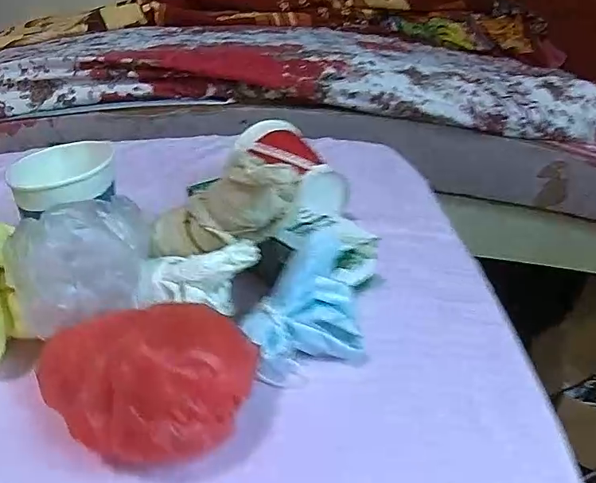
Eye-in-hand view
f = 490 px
From where the picture was taken, the bed seen at (x=306, y=71) is about 24 inches away.
The red plastic bag seen at (x=145, y=392) lies at roughly 6 inches from the camera.
In this image, the depth of the cardboard box seen at (x=592, y=325) is roughly 34 inches.
The light blue face mask seen at (x=317, y=303) lies at roughly 10 inches from the camera.
Of the pink-clothed table seen at (x=306, y=482) and the spot at pixel (x=369, y=106), the one sitting further away is the spot at pixel (x=369, y=106).
The direct distance between the bed seen at (x=306, y=71) and the spot at pixel (x=33, y=11) works out to 69 inches.
In the depth comparison of the spot at pixel (x=341, y=385) and the spot at pixel (x=465, y=13), the closer one is the spot at pixel (x=341, y=385).
